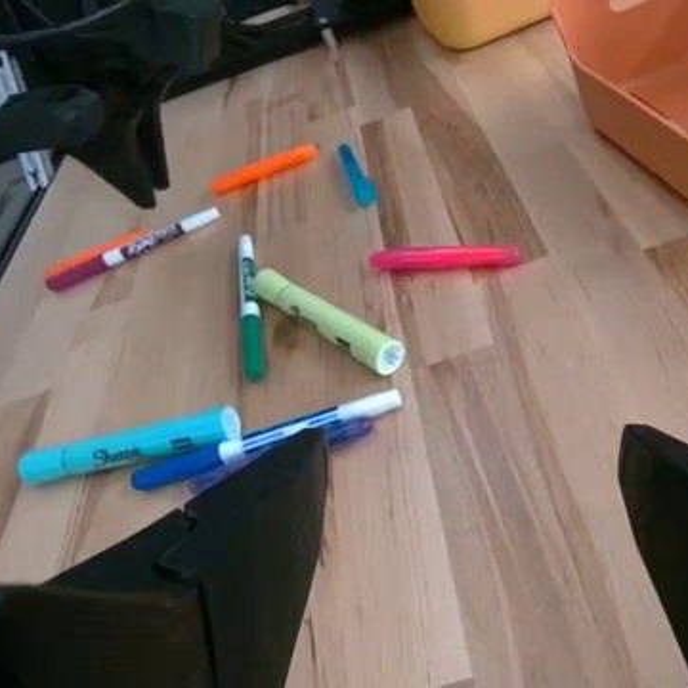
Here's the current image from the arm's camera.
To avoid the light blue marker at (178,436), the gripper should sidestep right.
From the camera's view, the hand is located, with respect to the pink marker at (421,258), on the right.
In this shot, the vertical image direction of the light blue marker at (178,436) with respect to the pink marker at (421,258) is down.
